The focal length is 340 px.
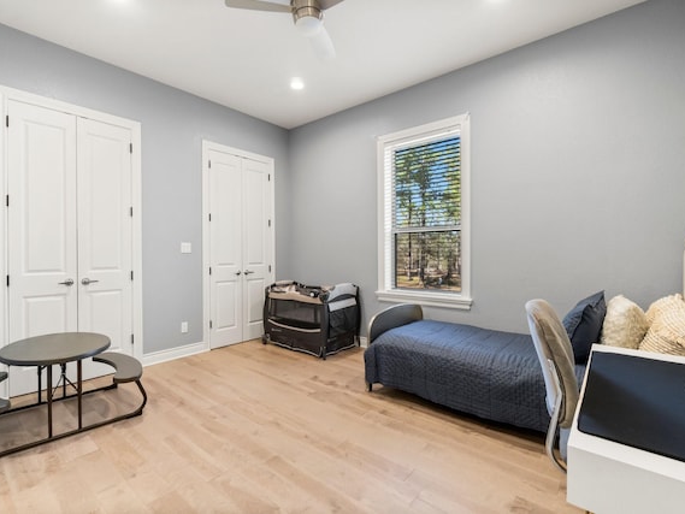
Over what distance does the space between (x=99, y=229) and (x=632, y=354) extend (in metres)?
3.96

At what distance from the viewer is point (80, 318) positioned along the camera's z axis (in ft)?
9.81

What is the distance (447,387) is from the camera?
2503 millimetres

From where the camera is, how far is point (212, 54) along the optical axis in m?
3.09

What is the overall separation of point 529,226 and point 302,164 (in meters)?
3.02

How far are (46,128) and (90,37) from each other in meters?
0.86

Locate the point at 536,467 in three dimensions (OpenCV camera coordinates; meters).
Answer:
(1.05, 1.15, 1.91)

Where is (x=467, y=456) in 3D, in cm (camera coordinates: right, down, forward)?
(72, 116, 201)

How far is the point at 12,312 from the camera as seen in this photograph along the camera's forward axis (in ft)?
8.58

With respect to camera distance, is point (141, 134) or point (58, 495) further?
point (141, 134)

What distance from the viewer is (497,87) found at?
3208 millimetres

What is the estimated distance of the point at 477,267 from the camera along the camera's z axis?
3.35 meters

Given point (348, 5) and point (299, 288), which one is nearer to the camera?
point (348, 5)

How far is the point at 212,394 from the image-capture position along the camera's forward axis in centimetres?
280

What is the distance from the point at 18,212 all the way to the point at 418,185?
12.1 feet

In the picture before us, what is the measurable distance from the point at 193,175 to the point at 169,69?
1.07 metres

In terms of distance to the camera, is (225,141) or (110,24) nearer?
(110,24)

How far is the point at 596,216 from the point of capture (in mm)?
2763

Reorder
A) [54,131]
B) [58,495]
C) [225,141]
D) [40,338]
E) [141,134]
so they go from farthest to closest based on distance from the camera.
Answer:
[225,141] → [141,134] → [54,131] → [40,338] → [58,495]

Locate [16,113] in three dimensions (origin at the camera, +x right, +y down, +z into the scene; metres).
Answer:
(-2.66, -1.17, 2.64)

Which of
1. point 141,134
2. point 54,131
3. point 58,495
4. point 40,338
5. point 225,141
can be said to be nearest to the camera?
point 58,495

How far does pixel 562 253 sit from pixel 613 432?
2475mm

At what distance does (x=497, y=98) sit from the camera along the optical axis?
3.21 meters
